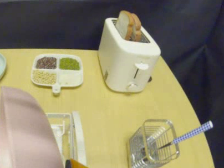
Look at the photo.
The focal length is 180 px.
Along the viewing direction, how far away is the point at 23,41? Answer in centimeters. 66.0cm
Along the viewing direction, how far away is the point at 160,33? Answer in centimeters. 82.9cm
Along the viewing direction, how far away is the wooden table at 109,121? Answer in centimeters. 46.7cm
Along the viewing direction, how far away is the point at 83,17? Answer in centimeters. 66.5cm
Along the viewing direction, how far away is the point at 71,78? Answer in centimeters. 55.4cm
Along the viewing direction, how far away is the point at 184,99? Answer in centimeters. 62.1cm
